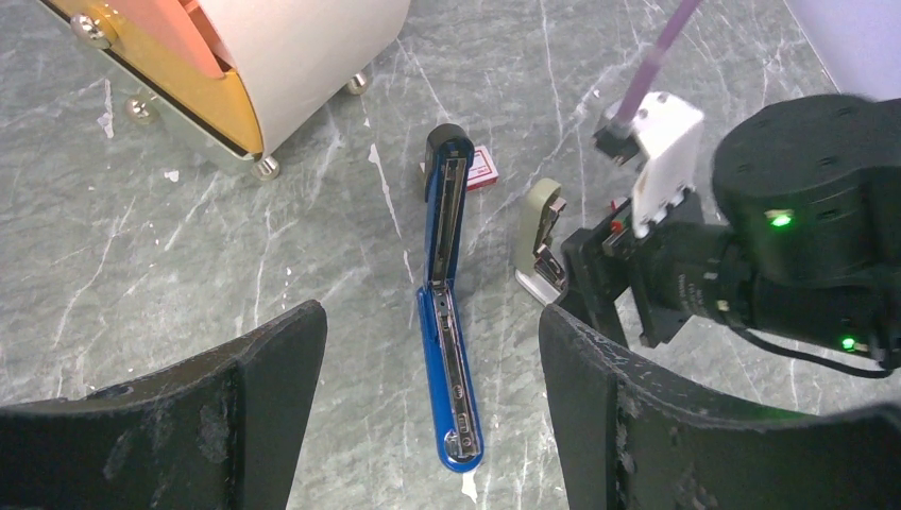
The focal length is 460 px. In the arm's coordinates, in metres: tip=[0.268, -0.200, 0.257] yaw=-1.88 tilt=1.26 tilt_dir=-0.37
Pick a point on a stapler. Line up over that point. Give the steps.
Stapler: pixel (448, 146)
Spot straight below the gripper: (386, 386)
Error right in the picture ≈ 0.023 m
Error up in the picture ≈ 0.130 m
Picture right, in the arm's axes = (cos(yaw), sin(yaw)) = (cos(-1.88), sin(-1.88)) = (-0.304, -0.953)
Picture up, in the arm's axes = (-sin(yaw), cos(yaw)) = (0.953, -0.304)
Move = error right × picture right + error up × picture up = 0.023 × (-0.304, -0.953) + 0.130 × (0.953, -0.304) = (0.117, -0.061) m
Goal = tip + move = (0.268, -0.200) + (0.117, -0.061) = (0.385, -0.261) m
Distance to move = √(0.117² + (-0.061)²) = 0.132 m
Lined up to begin with (within 0.02 m)? 0.132 ≥ 0.02, so no
